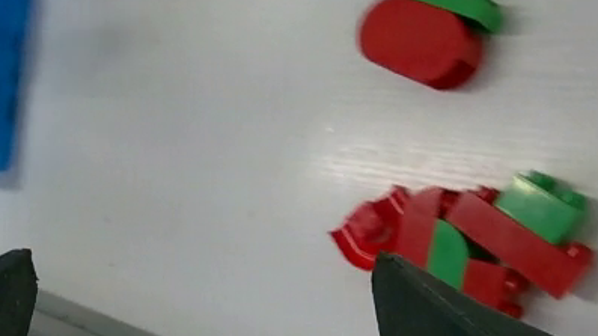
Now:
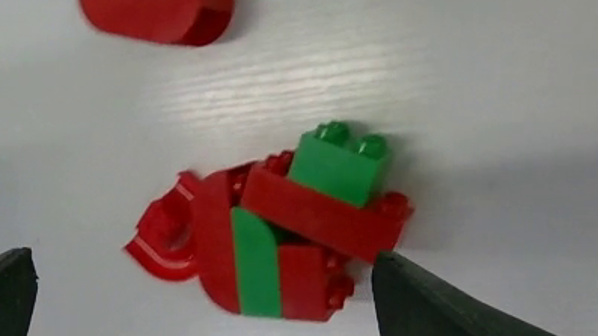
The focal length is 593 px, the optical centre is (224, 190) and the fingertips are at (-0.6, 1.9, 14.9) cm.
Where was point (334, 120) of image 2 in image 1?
[546, 174]
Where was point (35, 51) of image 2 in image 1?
[303, 64]
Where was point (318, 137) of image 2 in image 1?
[528, 179]
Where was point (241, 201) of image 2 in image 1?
[447, 215]
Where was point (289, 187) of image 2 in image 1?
[493, 213]
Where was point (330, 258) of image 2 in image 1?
[511, 280]
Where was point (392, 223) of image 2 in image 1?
[577, 266]
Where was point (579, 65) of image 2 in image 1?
out of view
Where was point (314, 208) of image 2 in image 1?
[510, 235]
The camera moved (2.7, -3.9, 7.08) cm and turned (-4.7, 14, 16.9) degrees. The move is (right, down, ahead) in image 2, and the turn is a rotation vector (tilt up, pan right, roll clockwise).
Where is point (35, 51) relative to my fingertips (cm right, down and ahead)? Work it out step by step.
In image 1: (303, 64)
Lens distortion: small
Corrected for the turn = (303, 64) rotated by (4.7, -14, -16.9) degrees = (111, 15)
Disparity in x = 111 − 35 = 76 px
Pixels from centre = 111 − 224 = -113 px
Depth = (focal length × move right − pixels from centre × move ahead) / disparity = (593 × 2.7 − (-113) × 7.08) / 76 = (1601.1 − (-800.04)) / 76 = 2401.14 / 76 = 31.6 cm
Right of the camera = (x − centre x) × depth / focal length = (35 − 224) × 31.6 / 593 = -10.1 cm
Down from the camera = (y − centre y) × depth / focal length = (51 − 190) × 31.6 / 593 = -7.4 cm
Offset = (right, down, depth) − fingertips = (-10.1, -7.4, 31.6) − (-0.6, 1.9, 14.9) = (-9.5, -9.3, 16.7) cm
If I closed now, would that point be between the fingertips? no
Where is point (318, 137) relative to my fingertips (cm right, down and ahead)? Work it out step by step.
In image 1: (528, 179)
Lens distortion: small
Corrected for the turn = (528, 179) rotated by (4.7, -14, -16.9) degrees = (345, 72)
Disparity in y = 72 − 137 = -65 px
Pixels from centre = 72 − 190 = -118 px
Depth = (focal length × move down − pixels from centre × move ahead) / disparity = (593 × (-3.9) − (-118) × 7.08) / (-65) = (-2312.7 − (-835.44)) / (-65) = -1477.26 / (-65) = 22.7 cm
Right of the camera = (x − centre x) × depth / focal length = (318 − 224) × 22.7 / 593 = 3.6 cm
Down from the camera = (y − centre y) × depth / focal length = (137 − 190) × 22.7 / 593 = -2.0 cm
Offset = (right, down, depth) − fingertips = (3.6, -2.0, 22.7) − (-0.6, 1.9, 14.9) = (4.2, -3.9, 7.8) cm
If I closed now, would that point be between the fingertips? no
